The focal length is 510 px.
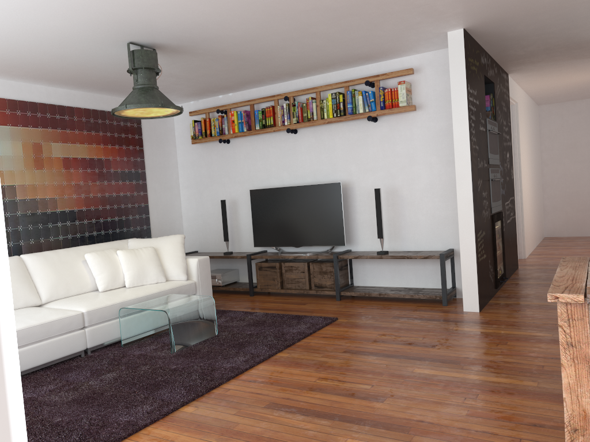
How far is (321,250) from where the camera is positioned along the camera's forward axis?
235 inches

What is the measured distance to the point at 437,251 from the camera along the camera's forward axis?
5241 millimetres

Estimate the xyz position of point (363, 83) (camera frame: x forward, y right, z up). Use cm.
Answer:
(539, 73, 146)

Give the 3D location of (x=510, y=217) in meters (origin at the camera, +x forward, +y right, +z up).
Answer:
(6.28, 2.65, 0.05)

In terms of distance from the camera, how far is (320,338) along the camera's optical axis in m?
4.12

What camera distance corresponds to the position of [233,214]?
660 cm

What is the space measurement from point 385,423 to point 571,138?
8.68 meters

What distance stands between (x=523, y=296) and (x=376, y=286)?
4.85 feet

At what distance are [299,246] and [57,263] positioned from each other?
2553 millimetres

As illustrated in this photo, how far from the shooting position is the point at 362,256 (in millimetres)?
5336

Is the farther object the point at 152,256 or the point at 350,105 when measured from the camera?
the point at 350,105

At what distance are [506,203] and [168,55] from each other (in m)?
4.13

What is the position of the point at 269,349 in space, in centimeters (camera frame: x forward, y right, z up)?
(386, -19, -97)

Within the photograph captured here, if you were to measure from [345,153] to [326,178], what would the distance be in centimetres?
36

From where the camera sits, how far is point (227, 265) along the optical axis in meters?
6.71

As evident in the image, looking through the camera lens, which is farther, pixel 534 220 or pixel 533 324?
pixel 534 220

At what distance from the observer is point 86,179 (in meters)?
5.75

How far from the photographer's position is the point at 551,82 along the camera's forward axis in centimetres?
731

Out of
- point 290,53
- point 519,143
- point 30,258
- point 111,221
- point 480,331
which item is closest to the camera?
point 480,331

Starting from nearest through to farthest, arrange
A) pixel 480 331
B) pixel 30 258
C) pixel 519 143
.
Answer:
pixel 480 331 < pixel 30 258 < pixel 519 143

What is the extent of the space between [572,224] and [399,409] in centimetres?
831

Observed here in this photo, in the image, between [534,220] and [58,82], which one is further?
[534,220]

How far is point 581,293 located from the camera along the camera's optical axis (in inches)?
74.0
